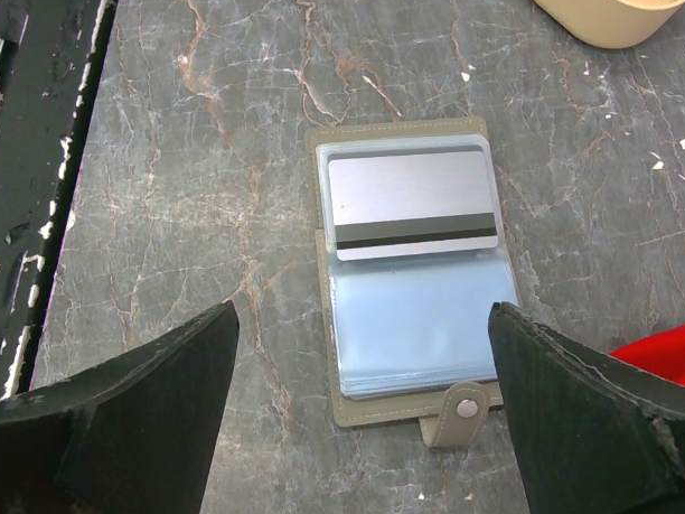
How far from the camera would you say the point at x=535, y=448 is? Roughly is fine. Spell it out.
One hundred seven millimetres
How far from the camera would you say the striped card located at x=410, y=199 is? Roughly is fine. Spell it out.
Two hundred fifty-three millimetres
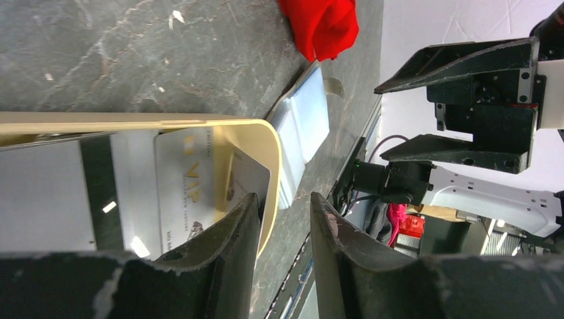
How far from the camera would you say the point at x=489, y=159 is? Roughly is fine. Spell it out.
Two hundred seventy-six millimetres
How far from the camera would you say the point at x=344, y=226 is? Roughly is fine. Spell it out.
Ninety-five millimetres
